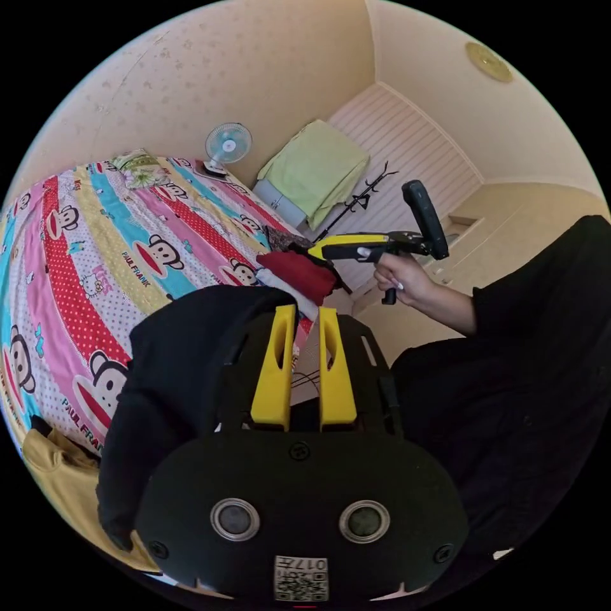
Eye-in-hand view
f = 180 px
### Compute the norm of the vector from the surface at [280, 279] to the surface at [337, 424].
The surface at [280, 279] and the surface at [337, 424] are 76.5 centimetres apart.

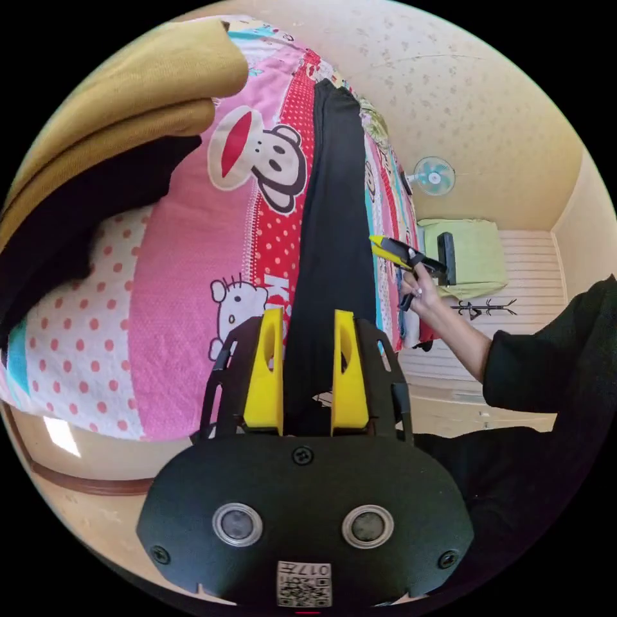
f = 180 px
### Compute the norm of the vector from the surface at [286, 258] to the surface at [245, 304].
The surface at [286, 258] and the surface at [245, 304] are 9.6 centimetres apart.

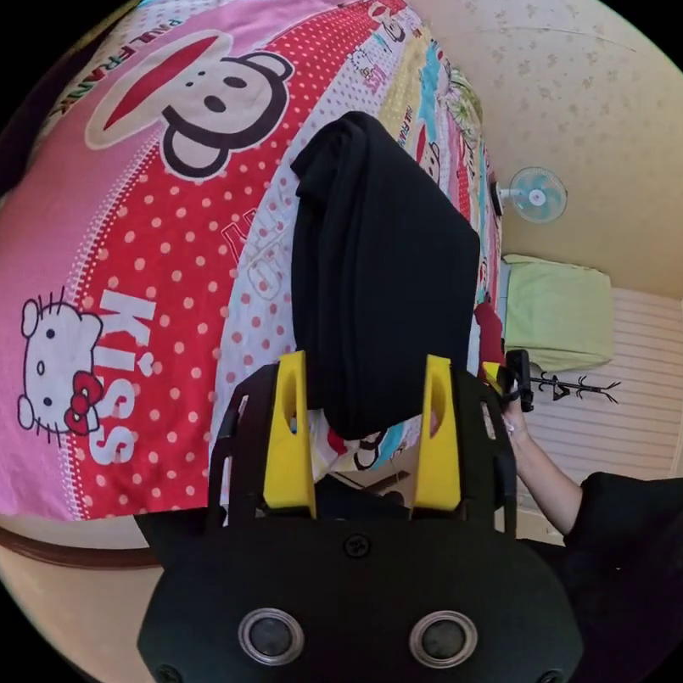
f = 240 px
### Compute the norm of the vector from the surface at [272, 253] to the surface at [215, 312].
The surface at [272, 253] and the surface at [215, 312] are 7.8 centimetres apart.

